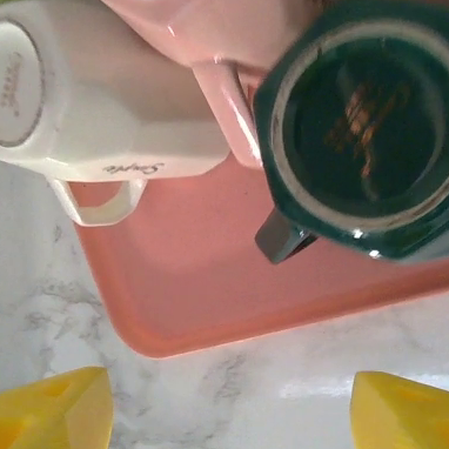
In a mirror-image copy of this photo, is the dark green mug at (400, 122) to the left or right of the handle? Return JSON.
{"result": "left"}

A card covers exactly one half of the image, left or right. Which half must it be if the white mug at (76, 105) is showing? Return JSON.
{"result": "right"}

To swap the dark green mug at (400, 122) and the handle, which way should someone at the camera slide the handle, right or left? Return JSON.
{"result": "right"}

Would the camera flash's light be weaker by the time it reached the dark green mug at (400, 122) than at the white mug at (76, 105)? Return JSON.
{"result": "no"}

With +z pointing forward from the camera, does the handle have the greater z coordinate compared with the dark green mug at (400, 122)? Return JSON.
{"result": "yes"}

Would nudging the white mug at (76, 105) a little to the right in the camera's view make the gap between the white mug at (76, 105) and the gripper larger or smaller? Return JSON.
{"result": "smaller"}

